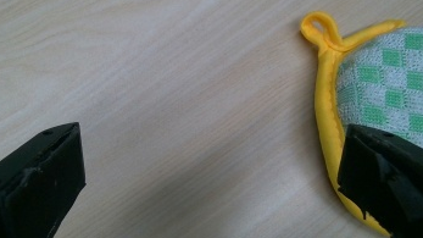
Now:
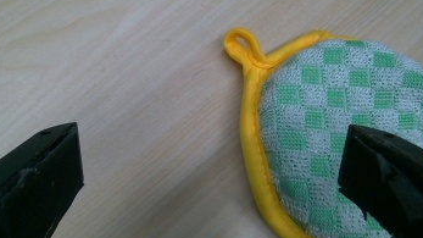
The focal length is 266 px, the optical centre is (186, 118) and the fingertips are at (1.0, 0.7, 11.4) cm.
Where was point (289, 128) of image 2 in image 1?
[370, 104]
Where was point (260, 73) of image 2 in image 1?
[336, 55]
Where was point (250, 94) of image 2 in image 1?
[326, 74]
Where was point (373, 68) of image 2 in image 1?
out of view
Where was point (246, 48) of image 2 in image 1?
[323, 31]
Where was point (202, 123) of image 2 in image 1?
[276, 98]
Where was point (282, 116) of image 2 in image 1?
[363, 93]
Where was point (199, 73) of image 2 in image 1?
[273, 53]
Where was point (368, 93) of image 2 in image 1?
out of view
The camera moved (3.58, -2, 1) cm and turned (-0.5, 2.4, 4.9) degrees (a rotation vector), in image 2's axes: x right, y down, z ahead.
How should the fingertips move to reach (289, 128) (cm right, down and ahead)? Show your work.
Match in image 1: (370, 104)
Lens distortion: small
Corrected for the turn = (370, 104) rotated by (0.5, -2.4, -4.9) degrees = (352, 87)
Disparity in x = 352 - 289 = 63 px
Pixels from centre = 352 - 186 = 166 px
Depth = (focal length · move right - pixels from centre · move ahead) / disparity = (266 · 3.58 - 166 · 1) / 63 = (952.28 - 166) / 63 = 786.28 / 63 = 12.5 cm
Right of the camera = (x - centre x) · depth / focal length = (289 - 186) · 12.5 / 266 = 4.8 cm
Down from the camera = (y - centre y) · depth / focal length = (128 - 118) · 12.5 / 266 = 0.5 cm
Offset = (right, down, depth) - fingertips = (4.8, 0.5, 12.5) - (1.0, 0.7, 11.4) = (3.8, -0.2, 1.1) cm
Between the fingers? maybe
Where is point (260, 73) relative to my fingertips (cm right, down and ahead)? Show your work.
Match in image 1: (336, 55)
Lens distortion: small
Corrected for the turn = (336, 55) rotated by (0.5, -2.4, -4.9) degrees = (316, 42)
Disparity in x = 316 - 260 = 56 px
Pixels from centre = 316 - 186 = 130 px
Depth = (focal length · move right - pixels from centre · move ahead) / disparity = (266 · 3.58 - 130 · 1) / 56 = (952.28 - 130) / 56 = 822.28 / 56 = 14.7 cm
Right of the camera = (x - centre x) · depth / focal length = (260 - 186) · 14.7 / 266 = 4.1 cm
Down from the camera = (y - centre y) · depth / focal length = (73 - 118) · 14.7 / 266 = -2.5 cm
Offset = (right, down, depth) - fingertips = (4.1, -2.5, 14.7) - (1.0, 0.7, 11.4) = (3.1, -3.2, 3.3) cm
Between the fingers? no
